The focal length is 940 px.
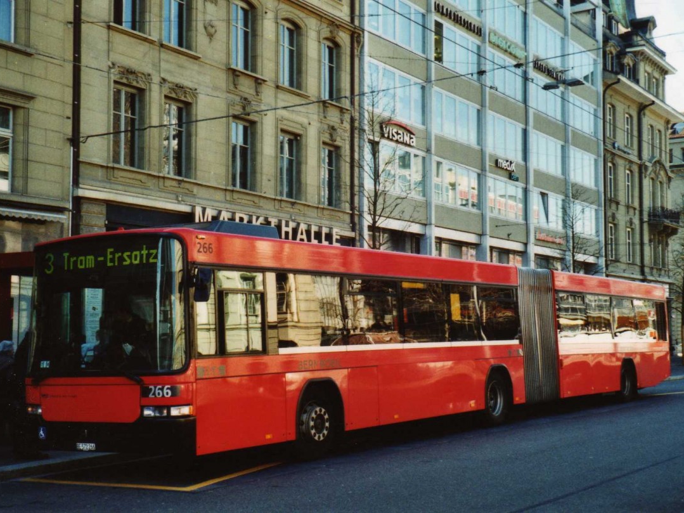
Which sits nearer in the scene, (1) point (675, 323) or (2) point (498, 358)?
(2) point (498, 358)

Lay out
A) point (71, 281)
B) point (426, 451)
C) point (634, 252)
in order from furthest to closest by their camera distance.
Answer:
point (634, 252)
point (426, 451)
point (71, 281)

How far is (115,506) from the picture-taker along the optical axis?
9.03 m

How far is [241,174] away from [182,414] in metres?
15.5

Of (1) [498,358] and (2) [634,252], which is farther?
(2) [634,252]

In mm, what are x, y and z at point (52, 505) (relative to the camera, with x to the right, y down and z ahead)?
(-2808, 2415, 9109)

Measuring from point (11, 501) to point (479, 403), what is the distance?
9.10m

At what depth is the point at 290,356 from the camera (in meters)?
12.0

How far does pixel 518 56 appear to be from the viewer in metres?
40.6

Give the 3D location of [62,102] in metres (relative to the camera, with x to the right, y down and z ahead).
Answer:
(-5.90, -3.25, 19.84)

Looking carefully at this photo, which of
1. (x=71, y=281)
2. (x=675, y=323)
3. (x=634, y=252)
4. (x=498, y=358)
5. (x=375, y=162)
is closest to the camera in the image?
(x=71, y=281)

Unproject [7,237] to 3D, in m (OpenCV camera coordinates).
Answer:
(-6.58, -0.37, 18.49)

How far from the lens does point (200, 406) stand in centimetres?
1040

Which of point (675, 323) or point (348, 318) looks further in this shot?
point (675, 323)

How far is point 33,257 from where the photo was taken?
14.1 metres

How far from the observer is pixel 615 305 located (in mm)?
21990

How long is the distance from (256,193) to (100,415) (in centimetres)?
1504

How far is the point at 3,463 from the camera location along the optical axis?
11.5 meters

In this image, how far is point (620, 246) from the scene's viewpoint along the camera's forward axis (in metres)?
50.6

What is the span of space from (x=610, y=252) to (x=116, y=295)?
42273 mm

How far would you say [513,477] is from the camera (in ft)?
34.2

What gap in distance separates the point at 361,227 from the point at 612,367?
33.1 feet

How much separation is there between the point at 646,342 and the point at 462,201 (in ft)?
42.6
